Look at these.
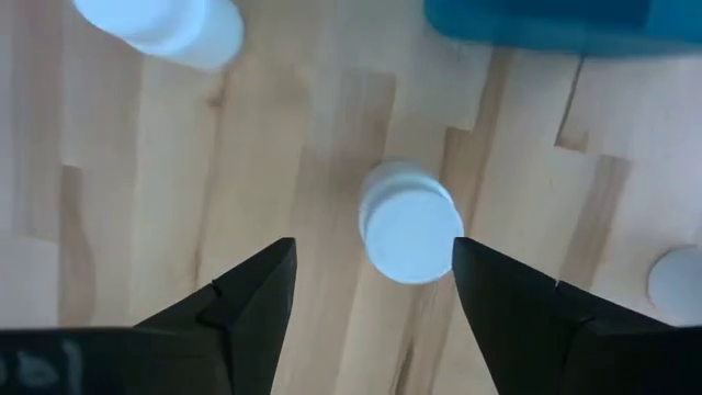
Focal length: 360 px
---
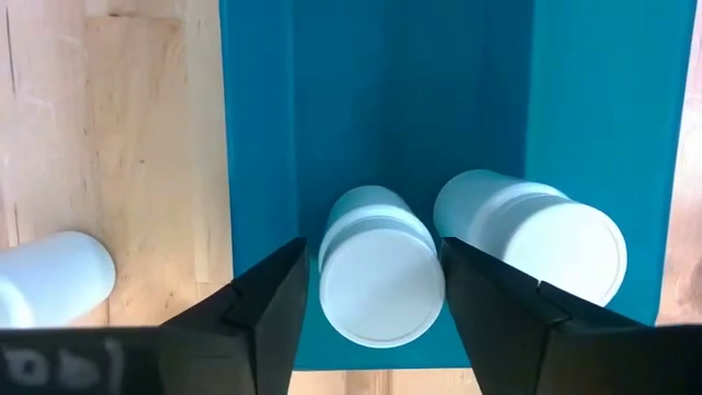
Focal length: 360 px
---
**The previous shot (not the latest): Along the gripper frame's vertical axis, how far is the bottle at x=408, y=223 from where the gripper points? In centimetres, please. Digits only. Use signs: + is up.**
0.2

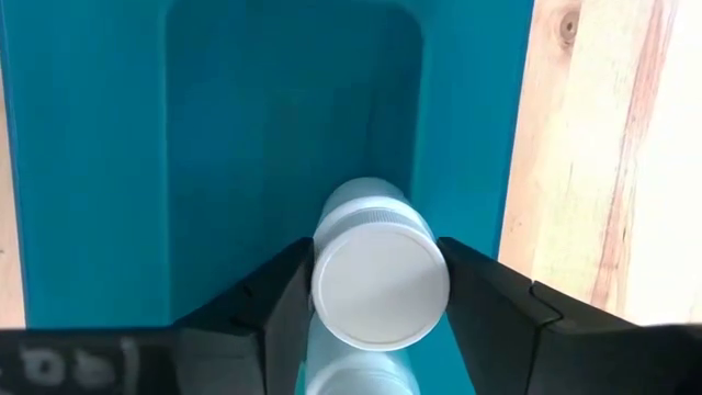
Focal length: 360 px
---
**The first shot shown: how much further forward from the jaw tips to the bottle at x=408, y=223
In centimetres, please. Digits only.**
1.9

